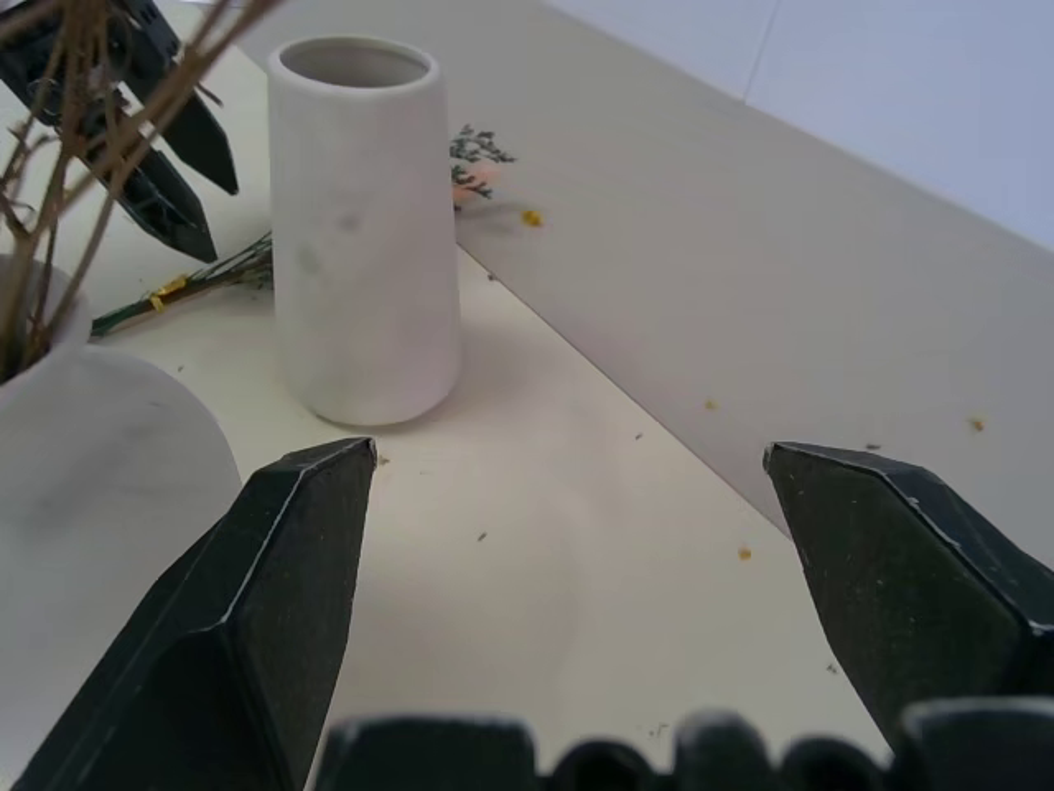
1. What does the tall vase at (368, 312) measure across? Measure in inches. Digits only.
2.6
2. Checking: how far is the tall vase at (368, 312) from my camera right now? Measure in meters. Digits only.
0.245
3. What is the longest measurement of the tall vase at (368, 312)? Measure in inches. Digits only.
5.8
